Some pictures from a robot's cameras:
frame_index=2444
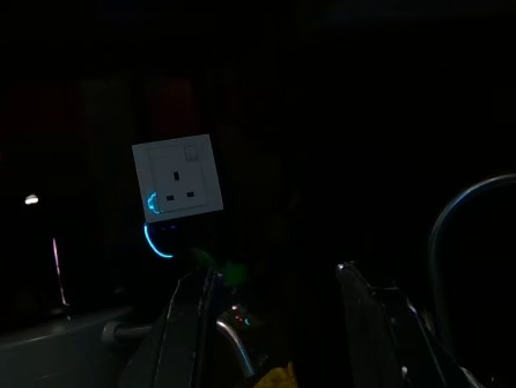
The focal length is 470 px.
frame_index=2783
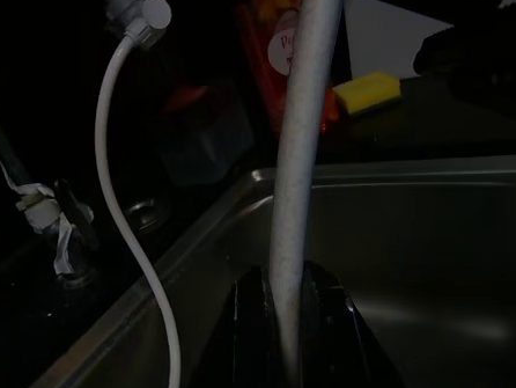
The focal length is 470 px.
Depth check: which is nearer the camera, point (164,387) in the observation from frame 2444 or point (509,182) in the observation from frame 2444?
point (164,387) in the observation from frame 2444

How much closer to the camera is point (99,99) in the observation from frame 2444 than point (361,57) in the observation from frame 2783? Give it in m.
0.239 m

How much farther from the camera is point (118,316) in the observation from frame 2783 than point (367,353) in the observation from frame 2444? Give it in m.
0.353 m

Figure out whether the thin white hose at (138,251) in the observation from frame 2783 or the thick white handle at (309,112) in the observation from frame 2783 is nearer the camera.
the thick white handle

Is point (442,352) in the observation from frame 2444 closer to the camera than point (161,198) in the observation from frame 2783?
yes

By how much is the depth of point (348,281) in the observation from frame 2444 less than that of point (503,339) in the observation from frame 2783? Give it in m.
0.400 m

